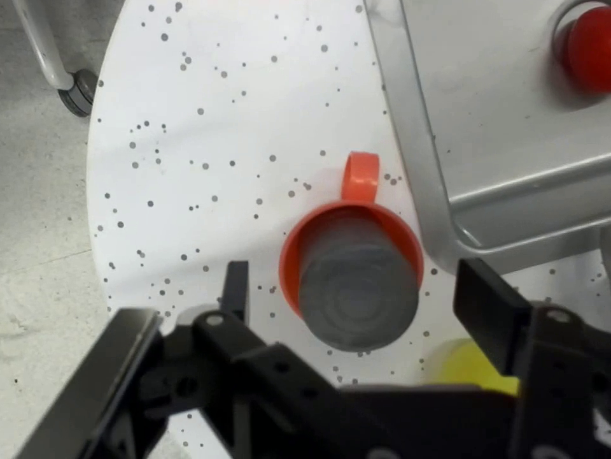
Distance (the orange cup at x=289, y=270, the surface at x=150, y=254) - 81 millimetres
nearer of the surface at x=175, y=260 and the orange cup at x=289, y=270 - the orange cup at x=289, y=270
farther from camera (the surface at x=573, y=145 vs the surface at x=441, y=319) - the surface at x=573, y=145
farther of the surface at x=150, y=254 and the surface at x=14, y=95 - the surface at x=14, y=95
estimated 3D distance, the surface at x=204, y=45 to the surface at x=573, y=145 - 215 millimetres
